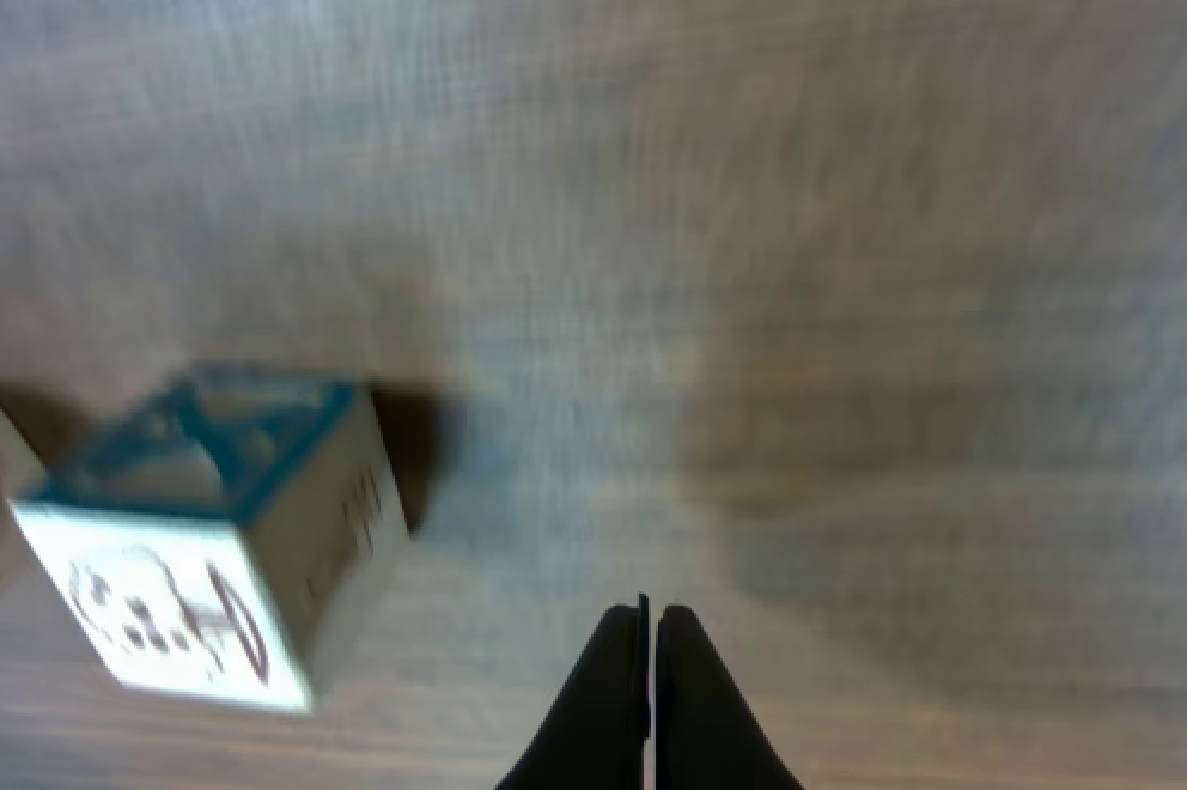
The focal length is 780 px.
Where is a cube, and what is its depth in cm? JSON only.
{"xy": [214, 527], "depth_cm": 8.1}
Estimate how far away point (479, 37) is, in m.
0.08
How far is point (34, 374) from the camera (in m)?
0.12
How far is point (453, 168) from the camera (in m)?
0.09
